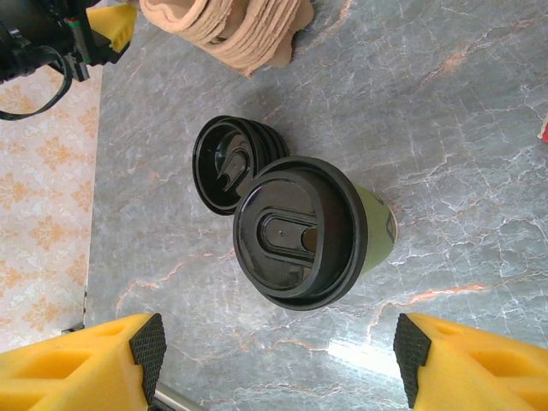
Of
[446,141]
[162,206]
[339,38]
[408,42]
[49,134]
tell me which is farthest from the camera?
[49,134]

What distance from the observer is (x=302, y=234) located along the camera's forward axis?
0.18 metres

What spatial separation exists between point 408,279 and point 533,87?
158 millimetres

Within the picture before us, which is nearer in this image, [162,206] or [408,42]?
[408,42]

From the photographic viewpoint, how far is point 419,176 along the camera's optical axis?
0.855 feet

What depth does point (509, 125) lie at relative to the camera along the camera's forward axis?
22.8 centimetres

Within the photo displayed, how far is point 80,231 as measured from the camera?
628 mm

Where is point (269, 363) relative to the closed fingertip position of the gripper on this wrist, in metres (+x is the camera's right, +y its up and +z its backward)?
(-0.009, -0.127, -0.243)

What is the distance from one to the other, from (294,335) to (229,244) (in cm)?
12.1

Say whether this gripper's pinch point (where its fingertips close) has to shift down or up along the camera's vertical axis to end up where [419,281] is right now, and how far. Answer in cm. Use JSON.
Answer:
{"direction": "down", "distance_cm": 2.6}

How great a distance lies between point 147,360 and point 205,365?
0.34m

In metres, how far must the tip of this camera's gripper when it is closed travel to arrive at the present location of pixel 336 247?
0.09

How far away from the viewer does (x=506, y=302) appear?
0.736 feet

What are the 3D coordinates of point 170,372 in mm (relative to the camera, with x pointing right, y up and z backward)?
(-137, -218, -426)

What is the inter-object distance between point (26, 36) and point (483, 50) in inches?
13.51

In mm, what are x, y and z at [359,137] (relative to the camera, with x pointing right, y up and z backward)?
(71, 57, -292)

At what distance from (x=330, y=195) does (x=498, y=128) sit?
146 mm

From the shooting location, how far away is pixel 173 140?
1.455ft

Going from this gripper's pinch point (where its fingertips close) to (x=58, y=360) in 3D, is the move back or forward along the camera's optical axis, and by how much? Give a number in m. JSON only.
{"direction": "back", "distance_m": 0.023}

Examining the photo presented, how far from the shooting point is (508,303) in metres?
0.22

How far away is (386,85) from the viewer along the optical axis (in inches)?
11.01

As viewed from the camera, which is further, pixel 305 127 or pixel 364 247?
pixel 305 127

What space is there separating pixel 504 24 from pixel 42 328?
29.83 inches

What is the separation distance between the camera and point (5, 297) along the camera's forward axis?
1.772 feet

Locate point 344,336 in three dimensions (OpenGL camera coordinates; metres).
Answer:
(0.059, -0.116, -0.291)

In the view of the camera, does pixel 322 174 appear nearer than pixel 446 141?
Yes

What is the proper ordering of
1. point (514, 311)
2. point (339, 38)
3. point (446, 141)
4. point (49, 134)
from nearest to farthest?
point (514, 311)
point (446, 141)
point (339, 38)
point (49, 134)
